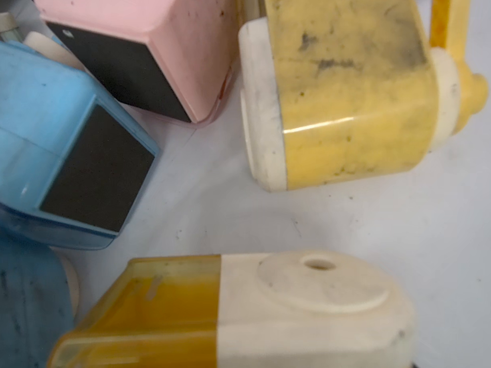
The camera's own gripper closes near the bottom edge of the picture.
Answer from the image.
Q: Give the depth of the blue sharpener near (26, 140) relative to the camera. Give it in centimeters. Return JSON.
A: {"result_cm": 8.4}
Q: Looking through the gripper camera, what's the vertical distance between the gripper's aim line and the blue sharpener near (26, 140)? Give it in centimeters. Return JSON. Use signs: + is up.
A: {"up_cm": 6.9}
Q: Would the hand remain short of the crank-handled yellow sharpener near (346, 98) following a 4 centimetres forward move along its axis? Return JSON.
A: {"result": false}
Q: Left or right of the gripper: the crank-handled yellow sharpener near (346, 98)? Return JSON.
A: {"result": "right"}
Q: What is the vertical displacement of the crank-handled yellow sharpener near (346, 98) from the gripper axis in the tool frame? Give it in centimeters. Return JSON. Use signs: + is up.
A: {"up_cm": 8.0}
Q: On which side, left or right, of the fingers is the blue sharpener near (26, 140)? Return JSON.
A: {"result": "left"}
